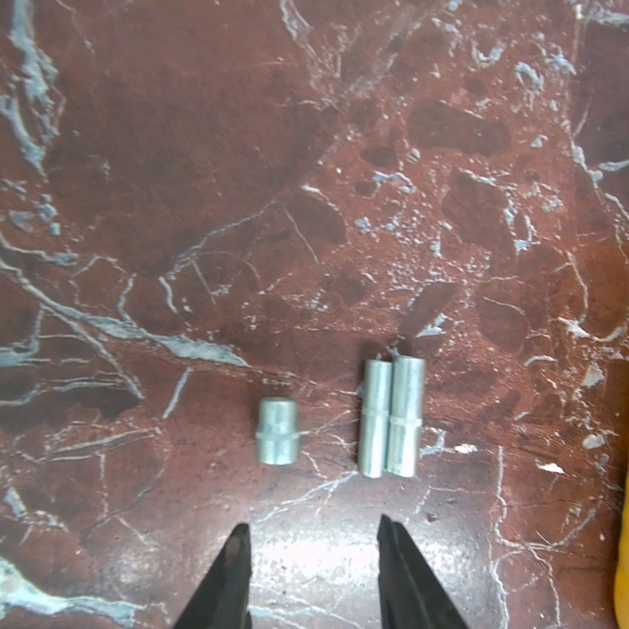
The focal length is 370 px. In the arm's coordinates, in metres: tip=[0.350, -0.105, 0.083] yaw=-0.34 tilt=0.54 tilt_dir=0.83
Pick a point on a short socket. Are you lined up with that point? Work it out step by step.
Short socket: pixel (275, 432)
Spot straight below the gripper: (287, 470)
Offset right in the image ≈ -0.004 m
Offset up in the image ≈ 0.014 m
Image right, in the arm's axes = (cos(yaw), sin(yaw)) = (cos(-0.34), sin(-0.34)) = (0.943, -0.333)
Image up, in the arm's axes = (-sin(yaw), cos(yaw)) = (0.333, 0.943)
Move = offset right * image right + offset up * image up = -0.004 * (0.943, -0.333) + 0.014 * (0.333, 0.943) = (0.001, 0.015) m
Target = tip + move = (0.350, -0.105) + (0.001, 0.015) = (0.351, -0.090) m
Length of the move = sqrt(0.001^2 + 0.015^2) = 0.015 m
Lined up (within 0.02 m)? 0.015 < 0.02, so yes
